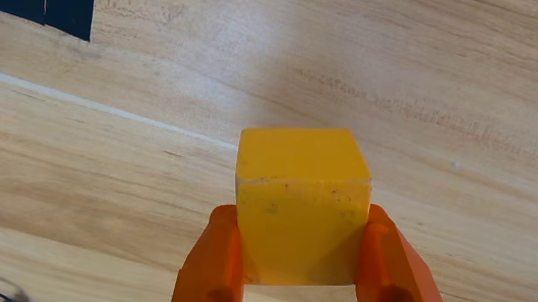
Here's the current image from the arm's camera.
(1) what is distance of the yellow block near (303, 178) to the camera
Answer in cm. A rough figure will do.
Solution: 12 centimetres, roughly.
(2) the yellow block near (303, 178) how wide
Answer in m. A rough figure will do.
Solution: About 0.04 metres.
